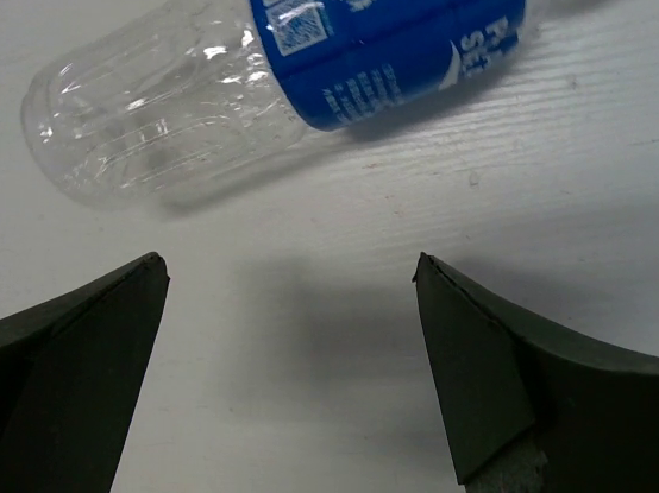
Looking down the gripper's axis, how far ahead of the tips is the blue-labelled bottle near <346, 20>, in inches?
1.4 in.
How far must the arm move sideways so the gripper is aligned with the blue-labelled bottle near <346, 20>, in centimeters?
Right 1.6 cm.
